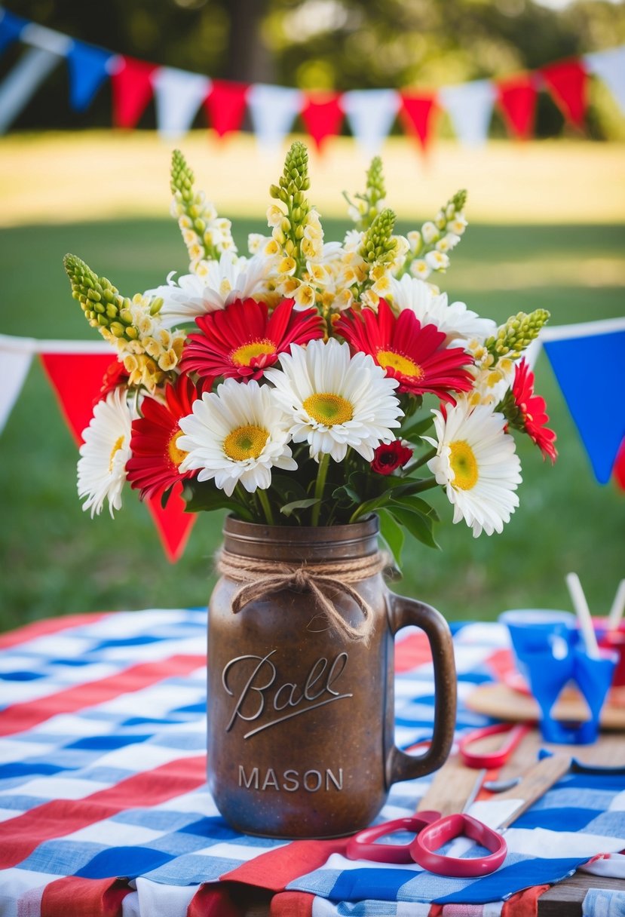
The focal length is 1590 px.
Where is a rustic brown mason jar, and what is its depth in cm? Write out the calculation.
Pixel: (313, 685)
Endpoints: (310, 529), (313, 836)
Size in pixels = sqrt((313 - 310)^2 + (836 - 529)^2) = 307 px
True size: about 19.4 cm
Depth = focal length * true size / size in pixels = 1590 * 19.4 / 307 = 100.5 cm
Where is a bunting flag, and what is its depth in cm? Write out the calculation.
Pixel: (81, 418)
Endpoints: (53, 343), (183, 550)
Size in pixels = sqrt((183 - 53)^2 + (550 - 343)^2) = 244 px
True size: about 21.5 cm
Depth = focal length * true size / size in pixels = 1590 * 21.5 / 244 = 140.1 cm
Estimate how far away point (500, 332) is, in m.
0.997
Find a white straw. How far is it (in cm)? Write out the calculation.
Pixel: (583, 614)
Endpoints: (571, 573), (595, 658)
Size in pixels = sqrt((595 - 571)^2 + (658 - 573)^2) = 88 px
True size: about 6.7 cm
Depth = focal length * true size / size in pixels = 1590 * 6.7 / 88 = 121.1 cm
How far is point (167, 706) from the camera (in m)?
1.266
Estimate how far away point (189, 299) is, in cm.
98.6
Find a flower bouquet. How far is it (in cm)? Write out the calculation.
Pixel: (310, 373)
Endpoints: (90, 322), (540, 399)
Size in pixels = sqrt((540 - 90)^2 + (399 - 322)^2) = 457 px
True size: about 28.5 cm
Depth = focal length * true size / size in pixels = 1590 * 28.5 / 457 = 99.2 cm
